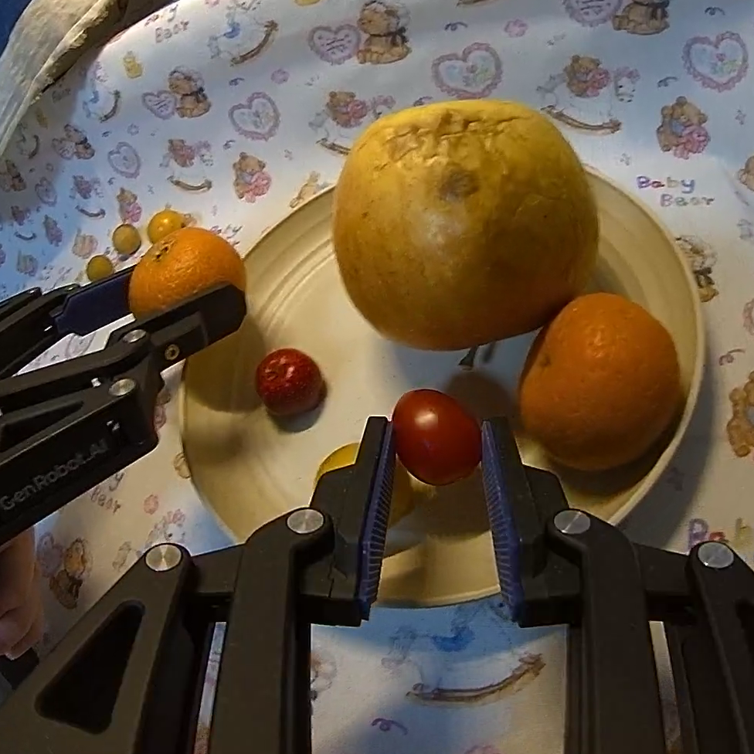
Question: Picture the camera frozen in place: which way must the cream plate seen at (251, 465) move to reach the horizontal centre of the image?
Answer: Right

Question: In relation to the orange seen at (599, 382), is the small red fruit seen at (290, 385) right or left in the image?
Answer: Left

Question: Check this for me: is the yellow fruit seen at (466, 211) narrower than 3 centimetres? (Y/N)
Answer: N

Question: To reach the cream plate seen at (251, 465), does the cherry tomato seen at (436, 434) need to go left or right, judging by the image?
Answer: Left

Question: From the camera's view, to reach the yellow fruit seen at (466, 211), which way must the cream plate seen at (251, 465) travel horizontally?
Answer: Right

